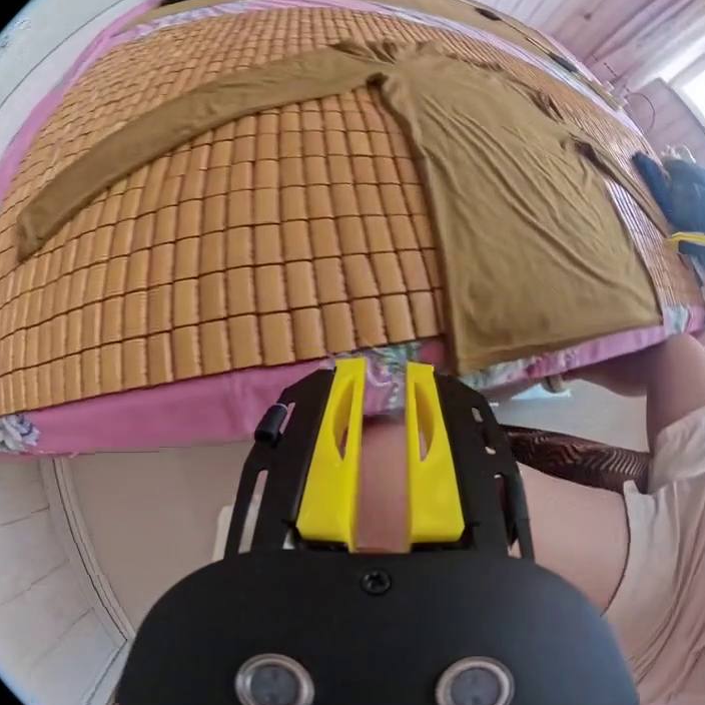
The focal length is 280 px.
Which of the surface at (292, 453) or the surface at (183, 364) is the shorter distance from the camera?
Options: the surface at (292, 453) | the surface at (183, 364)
the surface at (292, 453)
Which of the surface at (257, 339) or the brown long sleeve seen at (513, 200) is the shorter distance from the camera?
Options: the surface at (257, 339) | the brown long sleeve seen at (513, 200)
the surface at (257, 339)
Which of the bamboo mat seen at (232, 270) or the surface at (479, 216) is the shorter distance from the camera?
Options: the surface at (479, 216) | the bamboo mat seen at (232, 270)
the bamboo mat seen at (232, 270)
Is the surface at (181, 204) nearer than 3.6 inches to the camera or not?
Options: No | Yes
No
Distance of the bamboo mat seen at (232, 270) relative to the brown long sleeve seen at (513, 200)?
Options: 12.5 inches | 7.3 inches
12.5 inches
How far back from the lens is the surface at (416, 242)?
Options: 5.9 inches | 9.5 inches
9.5 inches
